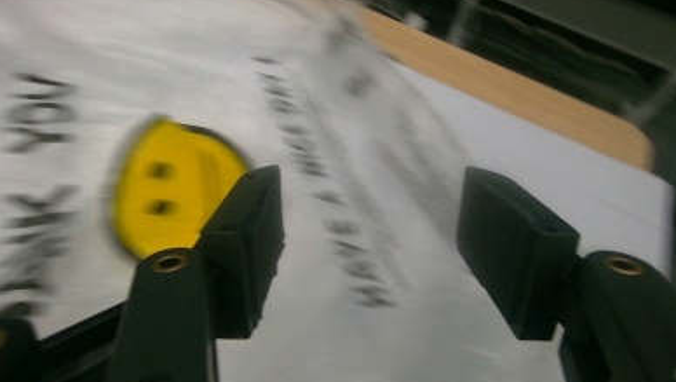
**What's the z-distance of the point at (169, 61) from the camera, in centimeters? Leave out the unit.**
28.4

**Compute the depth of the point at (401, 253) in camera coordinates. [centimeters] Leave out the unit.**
22.0

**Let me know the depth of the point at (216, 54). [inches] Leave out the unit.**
11.6

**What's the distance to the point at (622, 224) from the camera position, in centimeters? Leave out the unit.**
25.3

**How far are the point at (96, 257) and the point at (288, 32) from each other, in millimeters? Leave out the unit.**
234

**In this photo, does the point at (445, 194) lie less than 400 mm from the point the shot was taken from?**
Yes

